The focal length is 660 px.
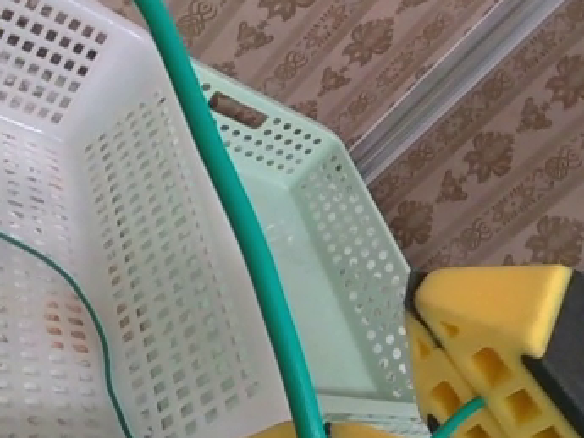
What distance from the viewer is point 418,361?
0.185 m

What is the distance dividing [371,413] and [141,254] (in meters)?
0.174

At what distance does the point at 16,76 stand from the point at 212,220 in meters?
0.189

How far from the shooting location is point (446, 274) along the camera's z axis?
0.601ft

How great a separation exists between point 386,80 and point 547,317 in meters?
0.711

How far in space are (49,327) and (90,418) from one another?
0.195 feet

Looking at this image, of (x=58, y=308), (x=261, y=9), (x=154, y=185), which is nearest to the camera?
(x=58, y=308)

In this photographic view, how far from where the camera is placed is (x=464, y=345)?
0.170 meters

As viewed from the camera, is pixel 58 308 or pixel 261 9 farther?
pixel 261 9

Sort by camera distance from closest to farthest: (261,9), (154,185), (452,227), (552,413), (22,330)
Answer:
(552,413), (22,330), (154,185), (261,9), (452,227)

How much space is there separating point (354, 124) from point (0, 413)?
2.105 feet

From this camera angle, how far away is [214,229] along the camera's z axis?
392mm

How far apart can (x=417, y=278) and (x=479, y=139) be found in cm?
69.1

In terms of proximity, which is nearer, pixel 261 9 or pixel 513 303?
pixel 513 303

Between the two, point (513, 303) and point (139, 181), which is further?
point (139, 181)

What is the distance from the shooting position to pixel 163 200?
42.6cm

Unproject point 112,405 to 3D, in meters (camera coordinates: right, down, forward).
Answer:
(-0.101, 0.105, 0.375)

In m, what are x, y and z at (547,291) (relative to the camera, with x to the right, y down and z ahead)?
(0.065, 0.019, 0.167)

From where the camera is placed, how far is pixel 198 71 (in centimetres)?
57.9

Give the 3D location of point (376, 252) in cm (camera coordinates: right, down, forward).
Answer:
(8.0, 3.2, 61.9)

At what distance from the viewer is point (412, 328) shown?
18.3 cm

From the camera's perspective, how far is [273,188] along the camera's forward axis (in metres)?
0.697

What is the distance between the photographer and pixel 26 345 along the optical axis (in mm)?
365
